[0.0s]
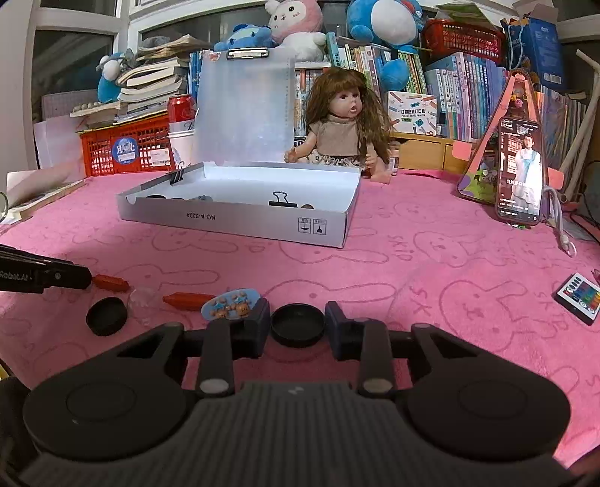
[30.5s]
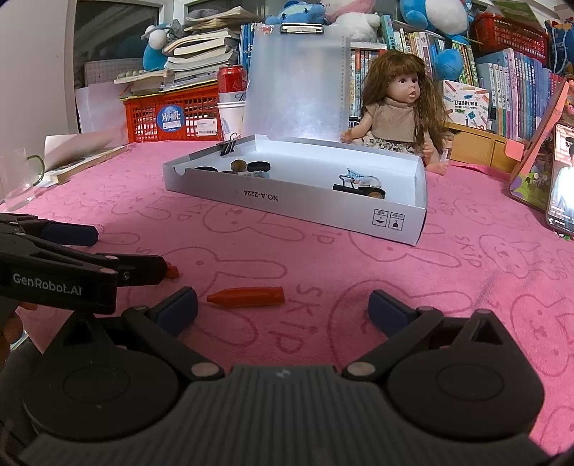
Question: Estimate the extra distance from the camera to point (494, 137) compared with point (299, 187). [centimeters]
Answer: 19.7 cm.

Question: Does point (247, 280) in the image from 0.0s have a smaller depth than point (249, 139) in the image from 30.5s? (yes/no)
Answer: Yes.

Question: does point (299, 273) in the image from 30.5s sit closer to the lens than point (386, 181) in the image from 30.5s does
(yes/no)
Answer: Yes.

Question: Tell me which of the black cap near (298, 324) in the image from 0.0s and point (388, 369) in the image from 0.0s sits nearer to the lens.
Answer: Point (388, 369) in the image from 0.0s.

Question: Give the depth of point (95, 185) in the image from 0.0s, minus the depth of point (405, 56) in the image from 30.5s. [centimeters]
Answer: 16.1 cm.

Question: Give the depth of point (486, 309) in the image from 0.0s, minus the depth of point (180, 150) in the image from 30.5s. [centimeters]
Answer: -37.3 cm.

